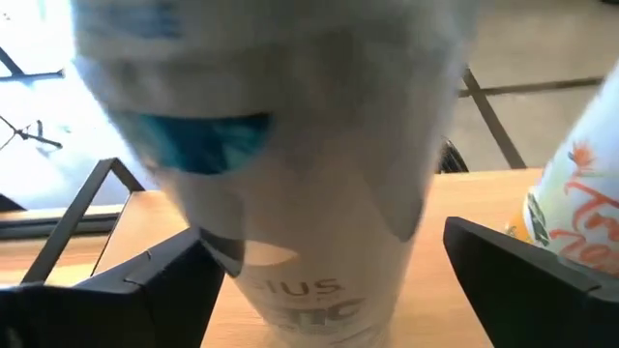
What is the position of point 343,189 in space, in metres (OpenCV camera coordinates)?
(0.005, 0.003, 0.050)

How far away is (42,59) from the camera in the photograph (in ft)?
8.625

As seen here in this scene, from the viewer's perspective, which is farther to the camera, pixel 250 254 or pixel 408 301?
pixel 408 301

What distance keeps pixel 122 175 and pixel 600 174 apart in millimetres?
237

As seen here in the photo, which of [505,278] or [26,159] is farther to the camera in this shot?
[26,159]

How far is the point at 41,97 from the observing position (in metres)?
2.258

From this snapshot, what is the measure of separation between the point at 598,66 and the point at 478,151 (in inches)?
45.08

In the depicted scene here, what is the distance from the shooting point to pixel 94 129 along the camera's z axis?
195.1cm

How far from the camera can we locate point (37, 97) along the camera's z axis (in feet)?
7.424

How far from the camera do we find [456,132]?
165.4cm

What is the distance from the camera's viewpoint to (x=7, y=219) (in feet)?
1.271

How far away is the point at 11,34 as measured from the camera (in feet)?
9.883

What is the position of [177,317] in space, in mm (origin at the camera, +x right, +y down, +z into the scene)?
(-32, 33, 72)

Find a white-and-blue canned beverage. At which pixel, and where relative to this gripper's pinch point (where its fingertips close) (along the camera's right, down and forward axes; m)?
(289, 193), offset (-0.015, -0.015, -0.060)

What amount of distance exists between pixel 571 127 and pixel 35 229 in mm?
2096

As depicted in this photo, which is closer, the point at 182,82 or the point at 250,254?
the point at 182,82

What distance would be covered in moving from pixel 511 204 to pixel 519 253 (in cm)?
12.3

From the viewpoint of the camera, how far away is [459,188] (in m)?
0.191
